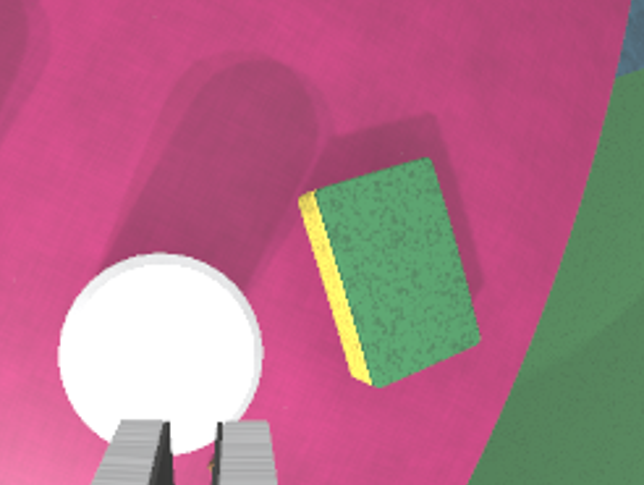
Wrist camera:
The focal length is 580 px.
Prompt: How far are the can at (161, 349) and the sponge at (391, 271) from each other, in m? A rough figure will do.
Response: 0.15 m

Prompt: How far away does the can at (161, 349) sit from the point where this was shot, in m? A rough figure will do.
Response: 0.19 m

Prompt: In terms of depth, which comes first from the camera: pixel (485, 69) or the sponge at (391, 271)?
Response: the sponge at (391, 271)

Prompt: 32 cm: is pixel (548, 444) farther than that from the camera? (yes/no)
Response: yes

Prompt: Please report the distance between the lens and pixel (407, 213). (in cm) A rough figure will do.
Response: 31 cm

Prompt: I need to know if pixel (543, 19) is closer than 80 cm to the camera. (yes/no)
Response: yes

